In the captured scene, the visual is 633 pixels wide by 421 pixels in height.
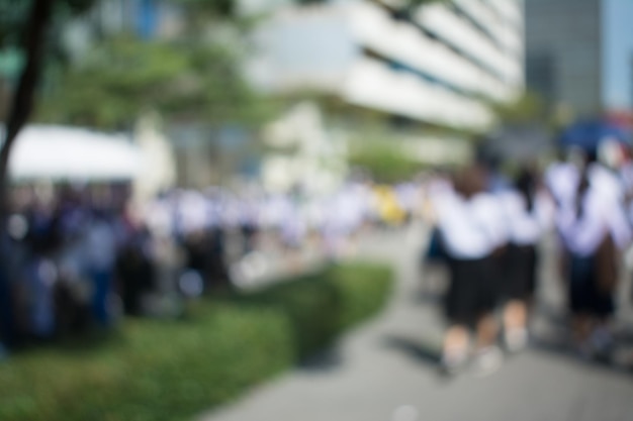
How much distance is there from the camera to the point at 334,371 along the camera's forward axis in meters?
5.89

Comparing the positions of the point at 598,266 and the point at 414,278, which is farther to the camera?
the point at 414,278

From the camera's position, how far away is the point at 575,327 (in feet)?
20.2

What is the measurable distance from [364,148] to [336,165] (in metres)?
1.80

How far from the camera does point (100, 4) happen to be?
5.64 metres

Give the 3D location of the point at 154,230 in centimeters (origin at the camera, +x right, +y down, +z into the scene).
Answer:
(-303, 38, 1261)

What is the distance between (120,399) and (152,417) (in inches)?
14.0

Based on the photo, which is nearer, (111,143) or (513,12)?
(513,12)

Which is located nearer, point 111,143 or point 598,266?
point 598,266

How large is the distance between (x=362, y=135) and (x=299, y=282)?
87.0 ft

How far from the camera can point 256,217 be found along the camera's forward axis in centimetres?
1380

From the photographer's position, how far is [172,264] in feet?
40.4

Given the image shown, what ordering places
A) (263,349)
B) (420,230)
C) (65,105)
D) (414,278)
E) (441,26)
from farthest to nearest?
(441,26), (420,230), (65,105), (414,278), (263,349)

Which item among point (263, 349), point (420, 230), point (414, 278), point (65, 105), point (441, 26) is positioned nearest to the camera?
point (263, 349)

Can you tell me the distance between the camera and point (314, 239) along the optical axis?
45.3 feet

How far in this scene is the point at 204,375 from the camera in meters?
4.67

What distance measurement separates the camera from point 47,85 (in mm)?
8578

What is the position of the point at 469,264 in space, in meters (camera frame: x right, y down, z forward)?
(1.27, 0.44, 5.61)

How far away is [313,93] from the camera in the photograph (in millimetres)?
28875

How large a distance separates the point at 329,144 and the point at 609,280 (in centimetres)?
2739

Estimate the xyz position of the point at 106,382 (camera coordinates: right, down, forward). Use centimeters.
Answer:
(-120, 98, 385)

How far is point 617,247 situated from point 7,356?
4802mm

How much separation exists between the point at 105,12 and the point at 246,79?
13204mm
